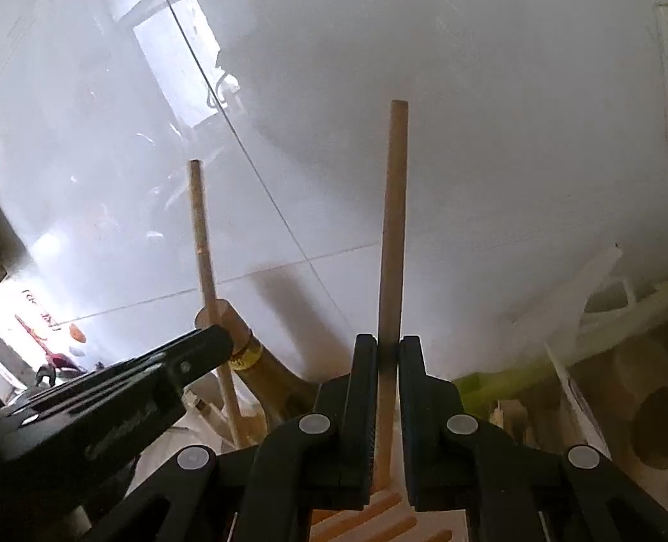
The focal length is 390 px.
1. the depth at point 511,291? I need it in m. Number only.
0.26
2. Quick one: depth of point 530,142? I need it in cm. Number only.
19
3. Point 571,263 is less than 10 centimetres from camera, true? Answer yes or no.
No.
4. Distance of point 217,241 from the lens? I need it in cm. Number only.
29
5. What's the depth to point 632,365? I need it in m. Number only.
0.22
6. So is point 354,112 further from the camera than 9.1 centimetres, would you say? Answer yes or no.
Yes.
